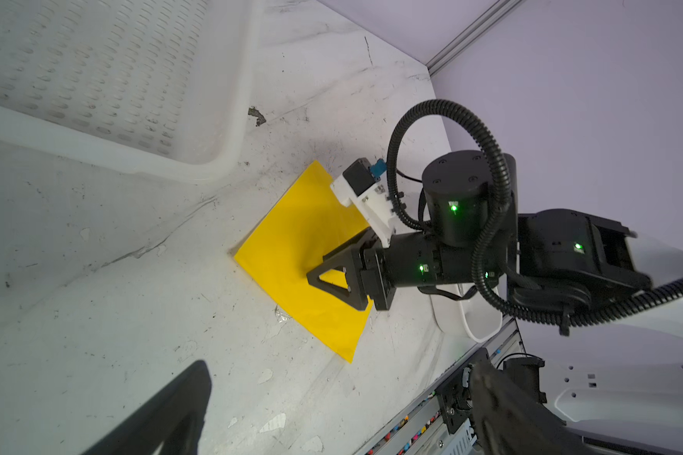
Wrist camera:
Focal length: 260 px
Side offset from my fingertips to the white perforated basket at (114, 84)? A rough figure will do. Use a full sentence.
Centering the tool tip on the white perforated basket at (114, 84) calls for a sideways translation of 9 in left.
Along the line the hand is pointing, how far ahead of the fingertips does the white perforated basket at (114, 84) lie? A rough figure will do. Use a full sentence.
The forward offset of the white perforated basket at (114, 84) from the gripper's fingertips along the tool axis is 9 in.
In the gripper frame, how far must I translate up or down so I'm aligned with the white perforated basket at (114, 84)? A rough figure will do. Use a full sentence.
In the wrist camera image, the vertical offset of the white perforated basket at (114, 84) from the gripper's pointing line is 4 in up.
